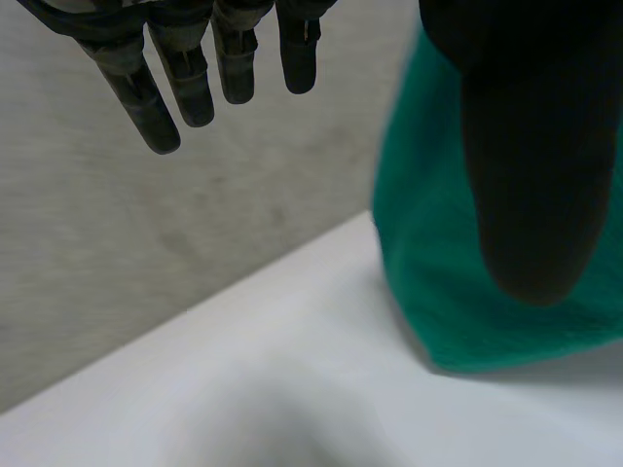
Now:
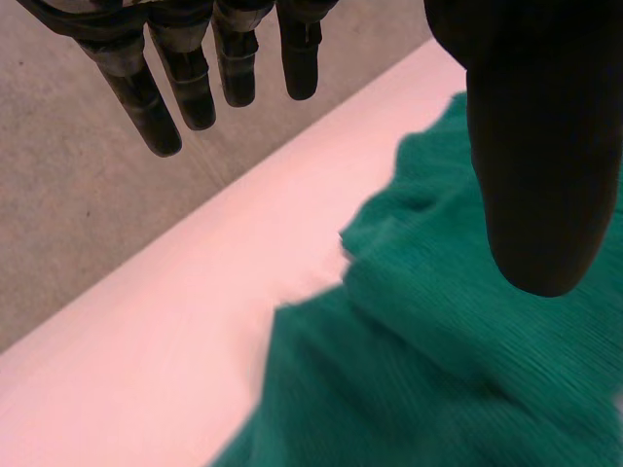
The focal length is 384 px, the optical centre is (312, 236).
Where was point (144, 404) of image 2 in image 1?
out of view
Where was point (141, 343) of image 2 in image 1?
out of view
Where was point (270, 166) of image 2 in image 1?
[247, 289]
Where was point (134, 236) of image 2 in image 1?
[61, 360]
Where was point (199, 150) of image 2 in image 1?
[167, 262]
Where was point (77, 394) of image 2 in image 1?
out of view
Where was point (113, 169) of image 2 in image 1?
[55, 274]
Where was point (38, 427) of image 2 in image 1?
out of view
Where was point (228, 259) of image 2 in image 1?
[171, 413]
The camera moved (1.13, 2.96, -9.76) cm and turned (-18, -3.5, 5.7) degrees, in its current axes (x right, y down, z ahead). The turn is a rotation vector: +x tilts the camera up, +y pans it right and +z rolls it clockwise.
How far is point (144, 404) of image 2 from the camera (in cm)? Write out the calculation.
Match in image 1: out of view, so can't triangulate
Depth ≈ 35.8 cm
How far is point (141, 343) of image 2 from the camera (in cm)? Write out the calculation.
Match in image 1: out of view, so can't triangulate
Depth ≈ 44.0 cm
